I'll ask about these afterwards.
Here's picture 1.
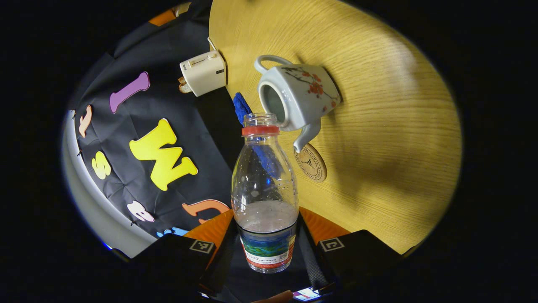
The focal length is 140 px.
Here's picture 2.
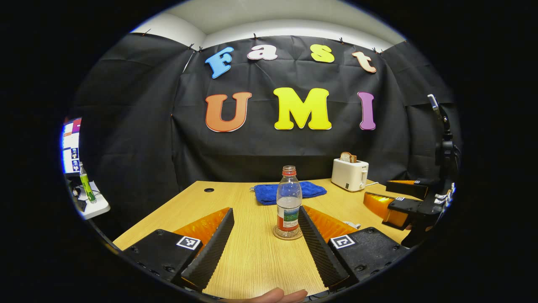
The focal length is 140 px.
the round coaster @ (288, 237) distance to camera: 25.9 cm.
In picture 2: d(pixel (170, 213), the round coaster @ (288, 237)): 37.1 cm.
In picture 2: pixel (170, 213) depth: 31.0 cm.
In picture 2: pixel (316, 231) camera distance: 8.7 cm.
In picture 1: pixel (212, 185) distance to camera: 59.3 cm.
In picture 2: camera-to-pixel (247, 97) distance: 69.2 cm.
